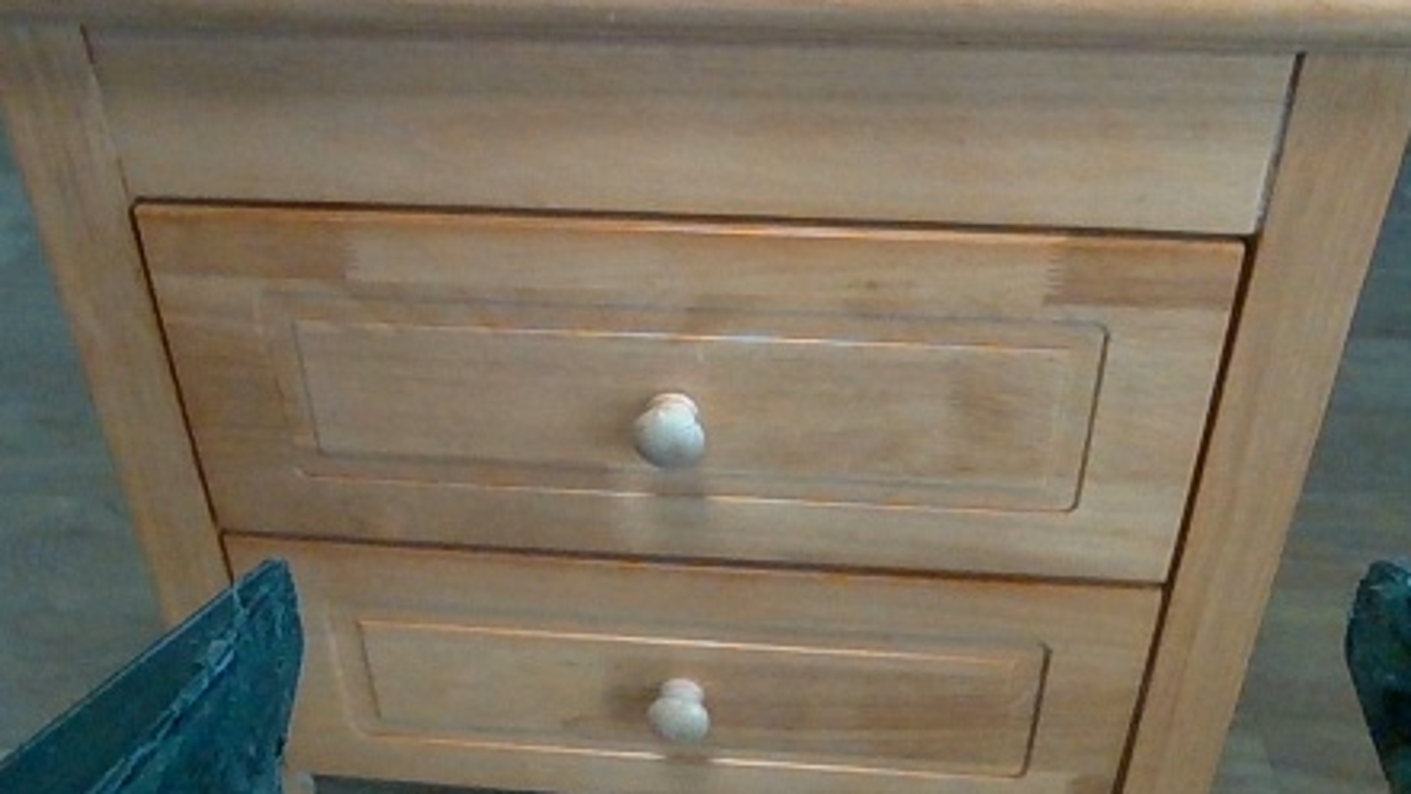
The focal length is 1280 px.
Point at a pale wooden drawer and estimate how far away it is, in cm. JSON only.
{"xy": [519, 123], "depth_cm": 40.1}
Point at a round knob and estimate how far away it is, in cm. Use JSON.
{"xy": [670, 437], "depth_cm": 44.1}
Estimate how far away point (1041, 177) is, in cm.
39.3
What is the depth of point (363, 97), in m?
0.401
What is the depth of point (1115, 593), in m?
0.480
